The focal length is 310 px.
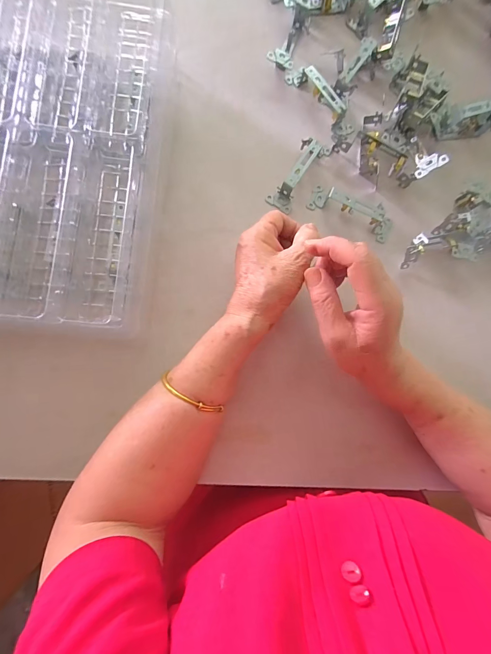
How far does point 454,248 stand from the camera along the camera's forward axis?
36.5cm

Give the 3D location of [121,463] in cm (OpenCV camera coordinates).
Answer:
(-10.2, 11.2, 25.6)

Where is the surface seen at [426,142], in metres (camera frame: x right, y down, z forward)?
(0.237, -0.243, 0.408)

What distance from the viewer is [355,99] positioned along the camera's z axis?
402 millimetres

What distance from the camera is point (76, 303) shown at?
0.280m

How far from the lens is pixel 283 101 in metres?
0.389

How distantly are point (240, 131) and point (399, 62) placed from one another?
217 millimetres

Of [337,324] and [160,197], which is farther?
[160,197]

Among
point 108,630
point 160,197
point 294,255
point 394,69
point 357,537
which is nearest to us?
point 108,630

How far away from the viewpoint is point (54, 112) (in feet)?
0.991

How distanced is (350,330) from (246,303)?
0.307ft

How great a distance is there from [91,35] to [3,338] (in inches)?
12.46

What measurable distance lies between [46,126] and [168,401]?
0.286 meters

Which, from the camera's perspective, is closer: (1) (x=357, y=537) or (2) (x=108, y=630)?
(2) (x=108, y=630)

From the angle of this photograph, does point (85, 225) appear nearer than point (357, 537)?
No

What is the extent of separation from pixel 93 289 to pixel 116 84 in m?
0.205

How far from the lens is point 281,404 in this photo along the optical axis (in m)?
0.341

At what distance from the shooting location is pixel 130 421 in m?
0.275

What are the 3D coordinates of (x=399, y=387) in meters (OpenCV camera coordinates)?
(0.141, 0.056, 0.285)

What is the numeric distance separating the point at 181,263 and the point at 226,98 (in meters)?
0.213

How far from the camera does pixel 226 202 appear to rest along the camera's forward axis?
36.8cm

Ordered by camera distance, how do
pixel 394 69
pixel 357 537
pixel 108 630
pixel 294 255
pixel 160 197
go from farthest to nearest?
pixel 394 69 → pixel 160 197 → pixel 294 255 → pixel 357 537 → pixel 108 630

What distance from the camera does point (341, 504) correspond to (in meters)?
0.245
